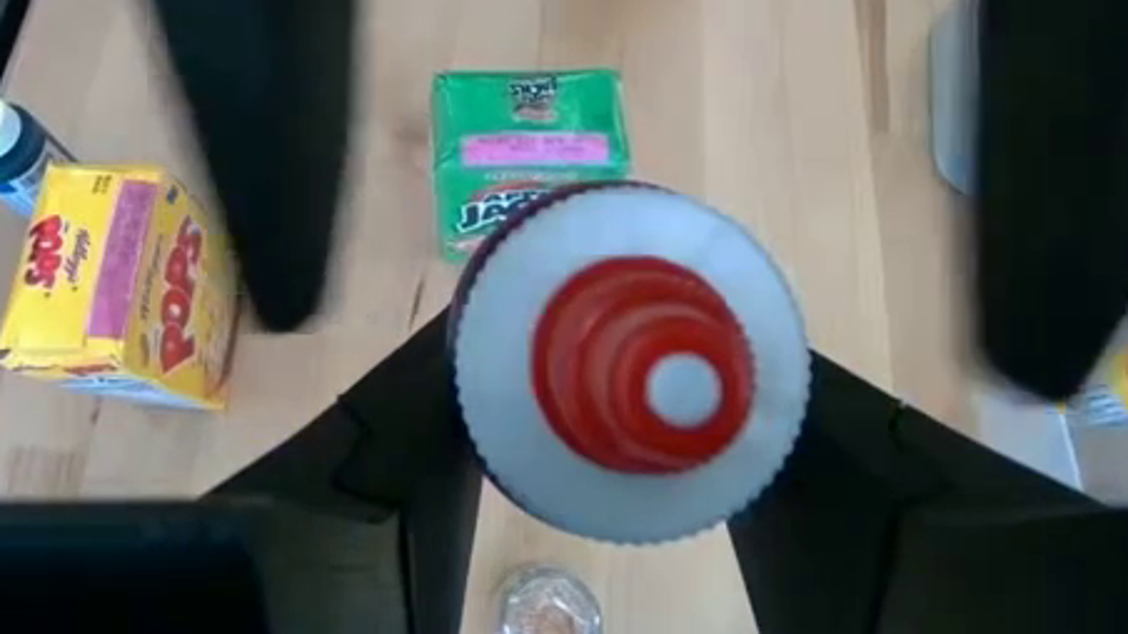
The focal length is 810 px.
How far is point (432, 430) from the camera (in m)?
0.070
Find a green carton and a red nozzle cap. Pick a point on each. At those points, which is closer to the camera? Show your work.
Green carton: at (530, 128), depth: about 29.8 cm
Red nozzle cap: at (640, 345), depth: about 5.4 cm
Comparison: 5.4 < 29.8
Closer: red nozzle cap
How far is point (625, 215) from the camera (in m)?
0.062
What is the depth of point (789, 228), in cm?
42.6
